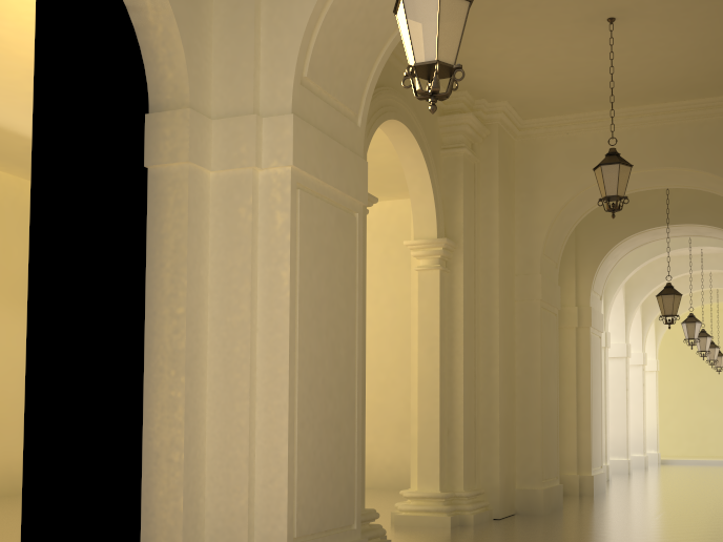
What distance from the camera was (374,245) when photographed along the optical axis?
21.7 metres

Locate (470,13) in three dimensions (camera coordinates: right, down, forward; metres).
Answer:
(1.37, -3.18, 11.79)

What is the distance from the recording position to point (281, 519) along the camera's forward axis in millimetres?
7203

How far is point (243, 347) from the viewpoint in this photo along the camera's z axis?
7.47m

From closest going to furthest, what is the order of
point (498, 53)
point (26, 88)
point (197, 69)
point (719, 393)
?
point (197, 69)
point (498, 53)
point (26, 88)
point (719, 393)

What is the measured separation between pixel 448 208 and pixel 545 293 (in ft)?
8.38

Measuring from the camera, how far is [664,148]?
48.6ft

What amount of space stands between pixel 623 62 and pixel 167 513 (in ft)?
30.6

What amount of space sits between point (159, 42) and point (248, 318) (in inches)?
91.2

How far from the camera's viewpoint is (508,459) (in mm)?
14560

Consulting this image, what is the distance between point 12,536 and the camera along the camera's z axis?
1216cm

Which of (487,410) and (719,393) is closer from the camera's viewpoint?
(487,410)

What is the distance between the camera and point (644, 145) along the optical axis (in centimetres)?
1495

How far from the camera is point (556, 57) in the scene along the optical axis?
42.8 feet

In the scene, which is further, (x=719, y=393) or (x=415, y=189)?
(x=719, y=393)

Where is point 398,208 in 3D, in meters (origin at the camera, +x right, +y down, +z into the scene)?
(0.88, -1.43, 21.61)

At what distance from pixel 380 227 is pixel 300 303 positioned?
14.2 m

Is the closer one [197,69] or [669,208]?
[197,69]

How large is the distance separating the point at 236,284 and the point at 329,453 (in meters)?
1.68

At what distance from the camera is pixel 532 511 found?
14.7m

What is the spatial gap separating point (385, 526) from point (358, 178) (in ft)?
20.5

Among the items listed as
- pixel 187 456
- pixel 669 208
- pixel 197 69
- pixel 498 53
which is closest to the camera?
pixel 187 456

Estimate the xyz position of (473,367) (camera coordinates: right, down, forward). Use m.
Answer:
(1.75, 1.50, 14.24)
